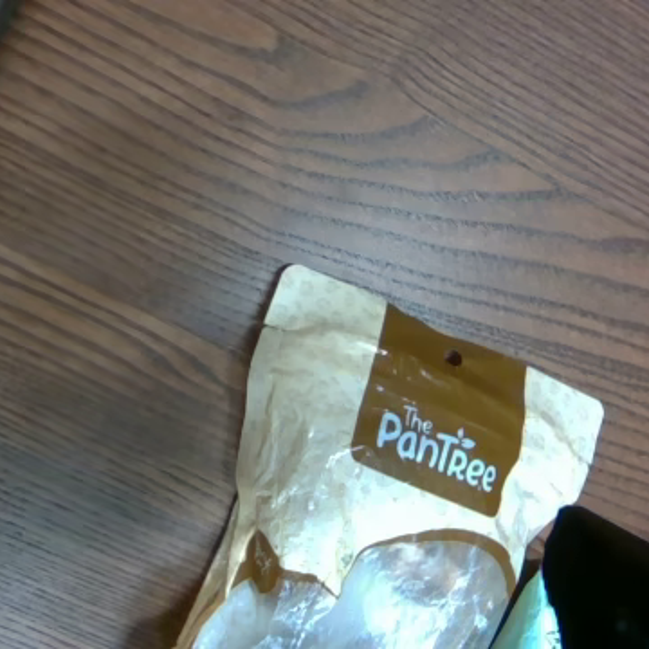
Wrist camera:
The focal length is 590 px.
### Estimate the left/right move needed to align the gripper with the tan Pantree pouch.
Right 6.0 centimetres

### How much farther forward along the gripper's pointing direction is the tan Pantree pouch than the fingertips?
10.3 centimetres

